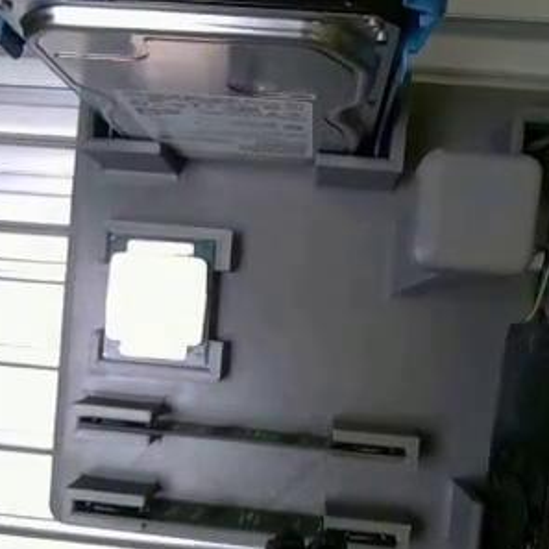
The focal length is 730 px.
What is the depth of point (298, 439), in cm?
30.9
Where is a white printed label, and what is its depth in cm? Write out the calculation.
Pixel: (193, 122)
Edge pixels: (138, 120), (313, 130)
Apparent size = √((313 − 138)² + (130 − 120)²) = 175 px
Actual size ≈ 6.2 cm
Depth = focal length × actual size / apparent size = 730 × 6.2 / 175 = 25.9 cm
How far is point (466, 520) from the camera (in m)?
0.289
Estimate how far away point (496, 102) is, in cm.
30.6
